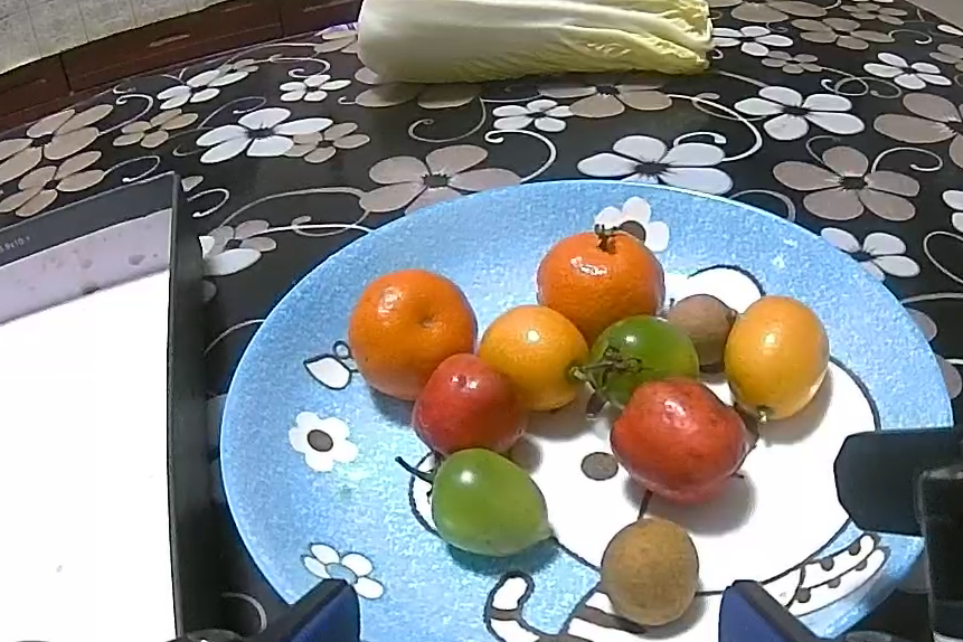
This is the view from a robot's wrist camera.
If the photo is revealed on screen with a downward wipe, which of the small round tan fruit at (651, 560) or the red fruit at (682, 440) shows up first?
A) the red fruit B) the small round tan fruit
A
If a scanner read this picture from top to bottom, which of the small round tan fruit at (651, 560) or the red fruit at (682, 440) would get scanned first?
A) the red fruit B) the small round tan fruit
A
